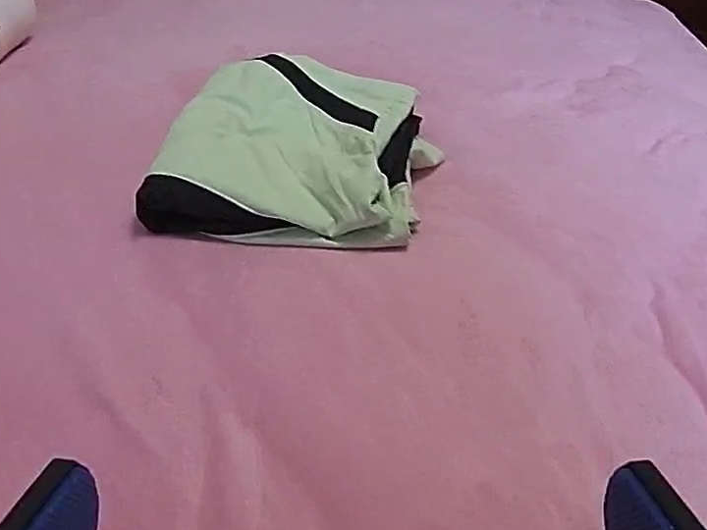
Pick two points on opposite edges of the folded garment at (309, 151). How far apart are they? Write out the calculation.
Actual size ≈ 32.1 cm
Edge pixels: (161, 141), (442, 161)
Apparent size = sqrt((442 - 161)^2 + (161 - 141)^2) = 282 px
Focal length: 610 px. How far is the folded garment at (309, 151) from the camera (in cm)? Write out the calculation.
Depth = focal length * actual size / apparent size = 610 * 32.1 / 282 = 69.4 cm
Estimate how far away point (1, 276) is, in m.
0.53
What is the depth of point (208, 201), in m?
0.57
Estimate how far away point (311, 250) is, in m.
0.58
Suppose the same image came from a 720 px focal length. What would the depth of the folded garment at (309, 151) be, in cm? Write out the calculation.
Depth = focal length * actual size / apparent size = 720 * 32.1 / 282 = 82.0 cm
